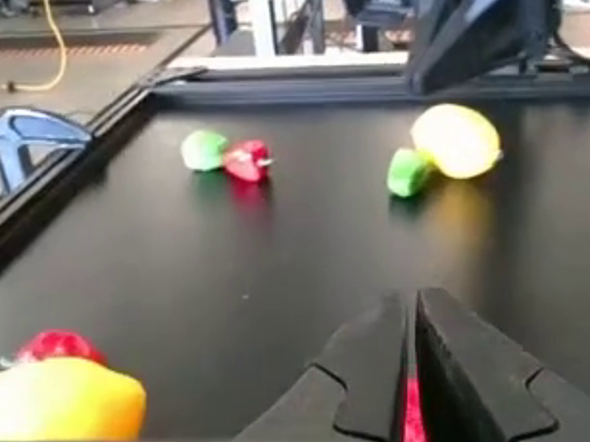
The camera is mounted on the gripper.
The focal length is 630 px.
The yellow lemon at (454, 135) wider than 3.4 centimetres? yes
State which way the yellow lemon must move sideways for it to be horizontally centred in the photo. left
